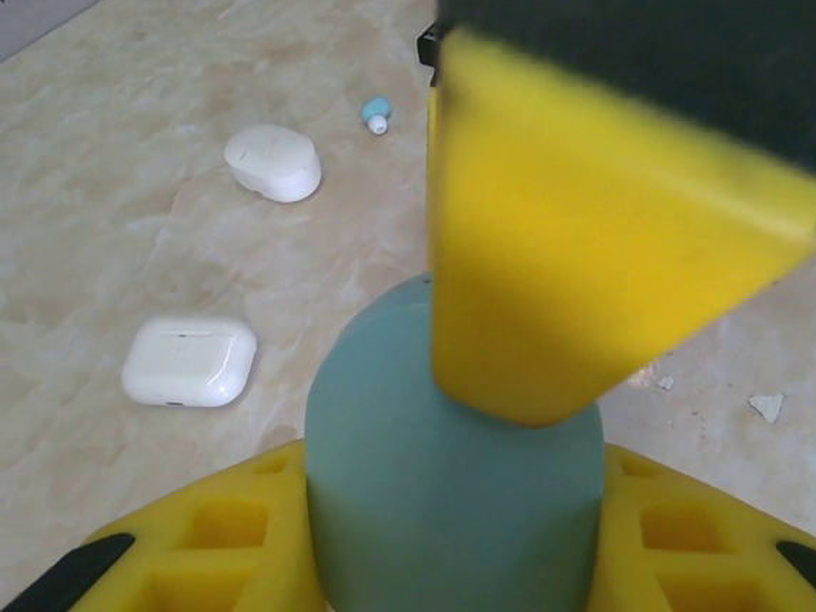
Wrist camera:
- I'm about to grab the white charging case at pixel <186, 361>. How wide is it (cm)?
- roughly 5.8 cm
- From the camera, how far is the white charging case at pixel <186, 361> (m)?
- Approximately 0.257 m.
